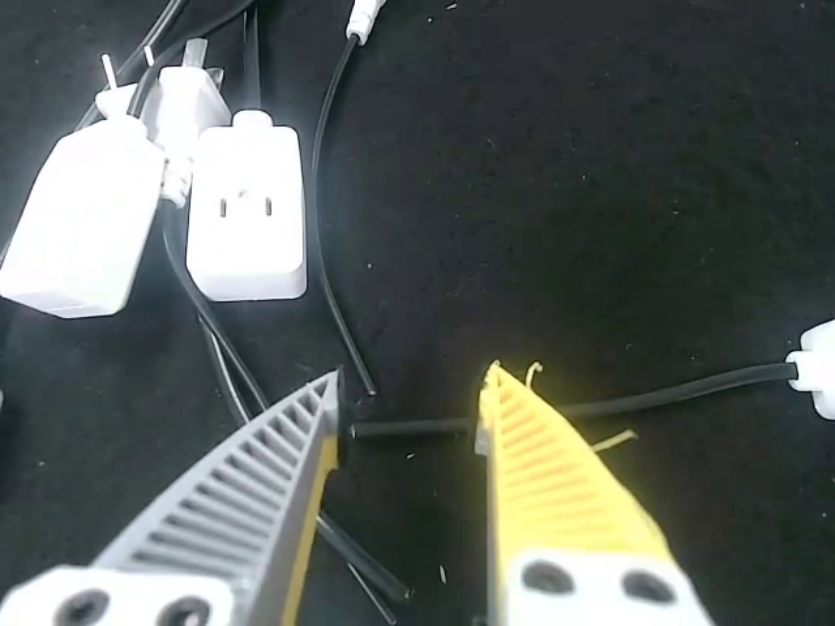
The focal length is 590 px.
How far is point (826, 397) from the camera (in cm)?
17.1
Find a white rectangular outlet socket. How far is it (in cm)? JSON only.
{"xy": [248, 210], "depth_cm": 16.3}
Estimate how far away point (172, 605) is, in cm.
6.8
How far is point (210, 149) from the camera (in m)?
0.170
